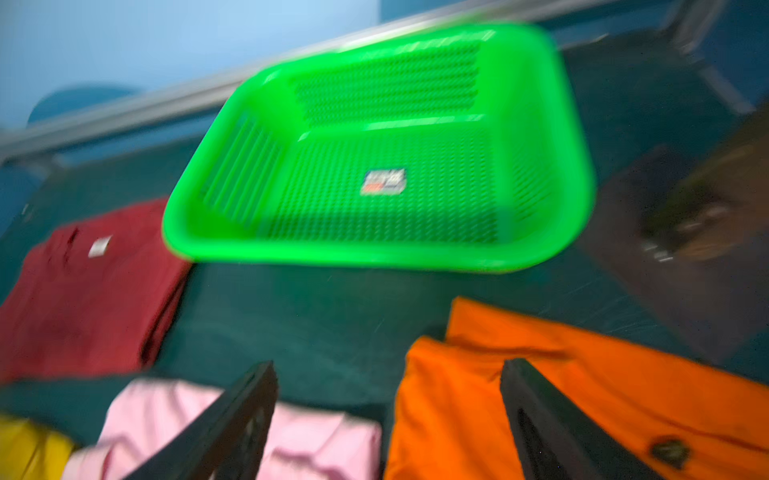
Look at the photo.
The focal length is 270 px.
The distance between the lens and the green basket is 0.380 meters.
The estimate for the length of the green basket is 0.400 meters.
